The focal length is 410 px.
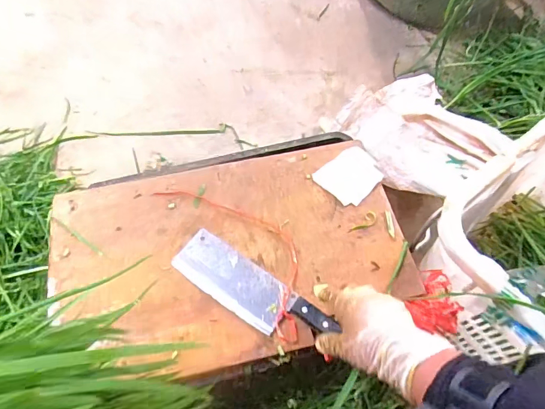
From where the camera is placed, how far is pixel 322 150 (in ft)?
2.230

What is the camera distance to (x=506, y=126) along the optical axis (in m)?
1.012

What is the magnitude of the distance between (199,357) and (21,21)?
1.224 meters

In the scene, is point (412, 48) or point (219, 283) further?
point (412, 48)

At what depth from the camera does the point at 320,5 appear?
1.326 m

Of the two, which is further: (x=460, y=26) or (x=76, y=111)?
(x=460, y=26)

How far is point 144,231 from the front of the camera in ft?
1.956

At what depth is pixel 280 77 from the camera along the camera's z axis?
117.7 centimetres

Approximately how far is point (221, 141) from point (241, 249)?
51.1 cm

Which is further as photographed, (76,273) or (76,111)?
(76,111)

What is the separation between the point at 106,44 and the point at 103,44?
10 mm

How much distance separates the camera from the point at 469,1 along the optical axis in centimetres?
105.1

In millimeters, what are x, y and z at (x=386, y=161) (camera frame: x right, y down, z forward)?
(191, -73, 681)

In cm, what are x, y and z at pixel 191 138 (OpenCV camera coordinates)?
(-20.9, -17.0, 105.2)

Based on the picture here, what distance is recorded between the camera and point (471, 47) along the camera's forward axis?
1.240 m

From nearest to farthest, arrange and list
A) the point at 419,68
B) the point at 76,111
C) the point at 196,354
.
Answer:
the point at 196,354, the point at 76,111, the point at 419,68

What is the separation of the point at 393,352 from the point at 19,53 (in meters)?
1.275

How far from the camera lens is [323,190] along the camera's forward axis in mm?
642

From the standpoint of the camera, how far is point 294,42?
125.1 cm

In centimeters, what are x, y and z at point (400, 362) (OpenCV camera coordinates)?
(11.9, 14.6, 37.6)

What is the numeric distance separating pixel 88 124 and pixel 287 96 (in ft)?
1.755

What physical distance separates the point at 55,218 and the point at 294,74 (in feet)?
2.657

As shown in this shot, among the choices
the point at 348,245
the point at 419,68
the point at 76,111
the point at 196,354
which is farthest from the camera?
the point at 419,68
